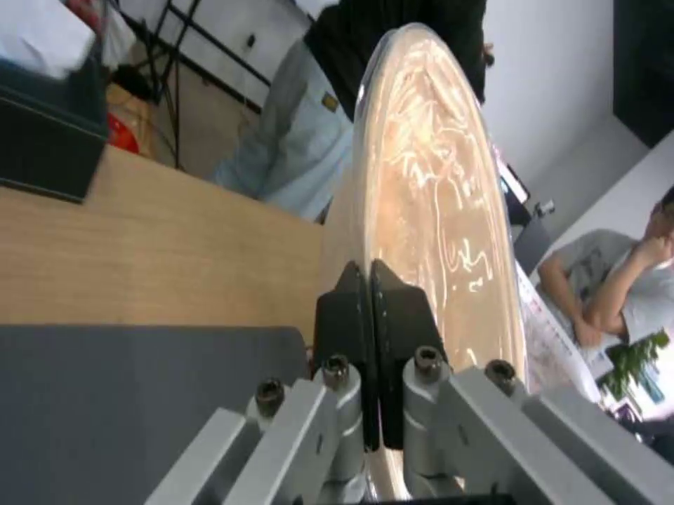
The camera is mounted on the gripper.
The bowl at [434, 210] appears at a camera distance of 21.9 cm.
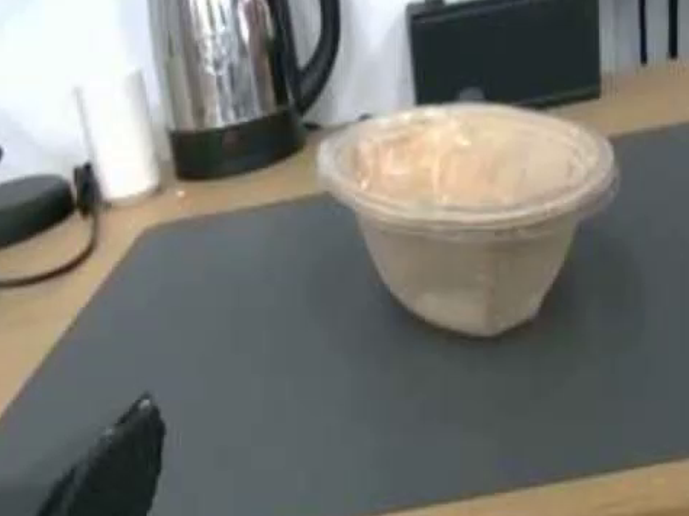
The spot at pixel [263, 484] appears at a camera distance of 30.1 cm.
